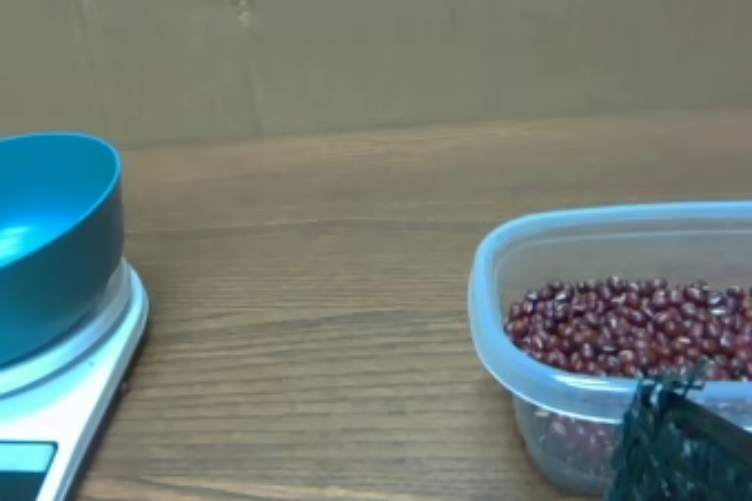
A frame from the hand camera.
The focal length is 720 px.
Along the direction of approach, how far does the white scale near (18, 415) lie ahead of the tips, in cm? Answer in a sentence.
The fingertips would come level with the white scale near (18, 415) after a forward move of 18.6 centimetres.
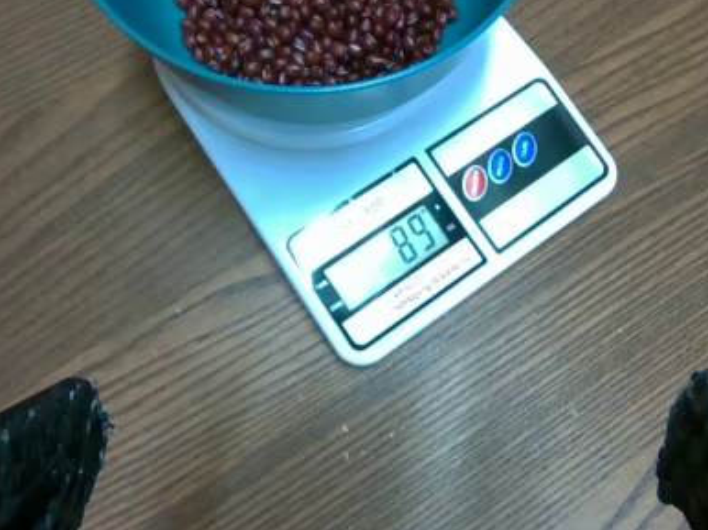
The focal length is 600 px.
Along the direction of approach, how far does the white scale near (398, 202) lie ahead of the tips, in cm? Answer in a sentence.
The fingertips would come level with the white scale near (398, 202) after a forward move of 16.0 centimetres.
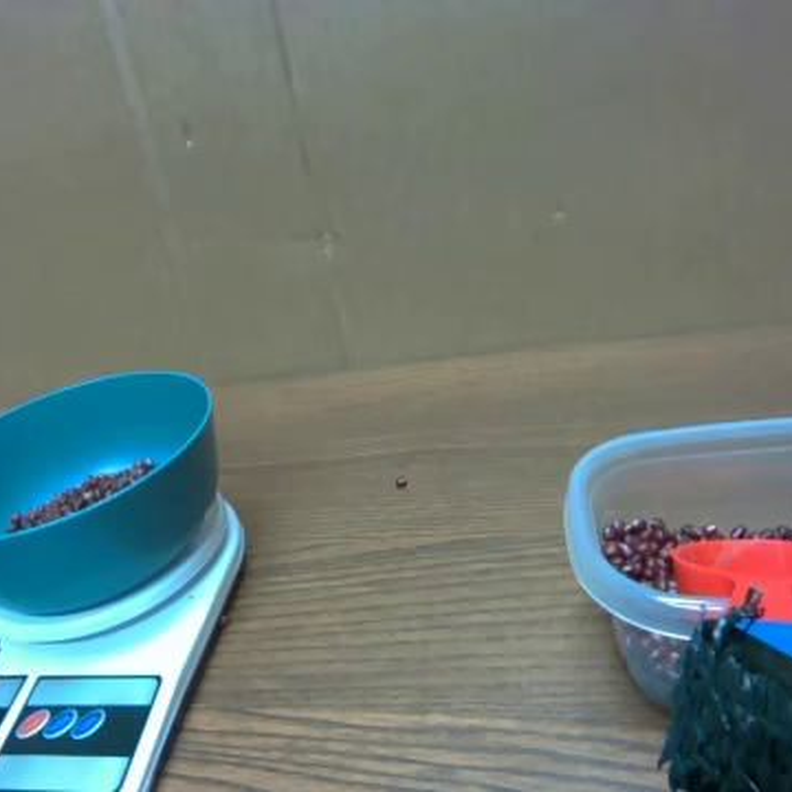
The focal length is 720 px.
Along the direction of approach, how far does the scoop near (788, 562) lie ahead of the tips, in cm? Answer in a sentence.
The fingertips would come level with the scoop near (788, 562) after a forward move of 14.5 centimetres.
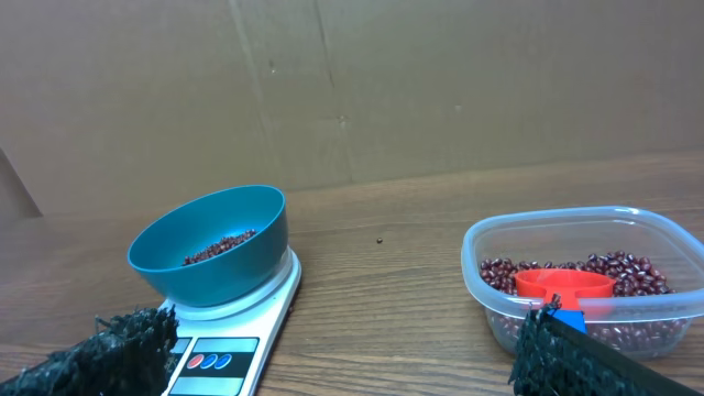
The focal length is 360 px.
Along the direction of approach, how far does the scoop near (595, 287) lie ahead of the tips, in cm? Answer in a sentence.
The fingertips would come level with the scoop near (595, 287) after a forward move of 12.8 centimetres.
